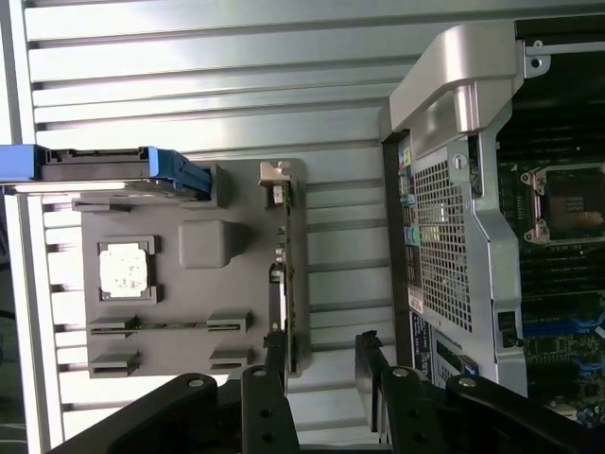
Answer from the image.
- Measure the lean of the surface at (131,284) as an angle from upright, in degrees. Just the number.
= 87
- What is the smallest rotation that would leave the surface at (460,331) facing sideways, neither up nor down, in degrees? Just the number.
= 1
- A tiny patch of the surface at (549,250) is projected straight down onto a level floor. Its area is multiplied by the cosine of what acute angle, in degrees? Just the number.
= 0
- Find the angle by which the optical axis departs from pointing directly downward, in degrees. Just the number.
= 1
